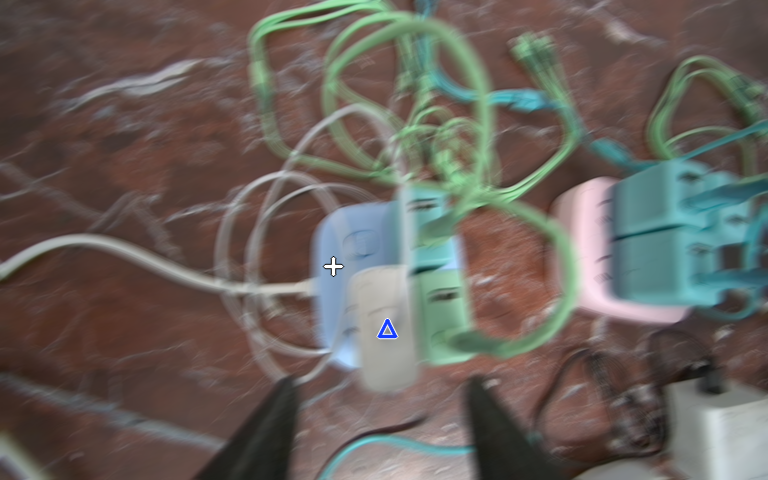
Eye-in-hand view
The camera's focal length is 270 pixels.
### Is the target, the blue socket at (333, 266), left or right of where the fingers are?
left

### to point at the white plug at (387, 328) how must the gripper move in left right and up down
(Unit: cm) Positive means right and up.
[+0.3, +0.8]

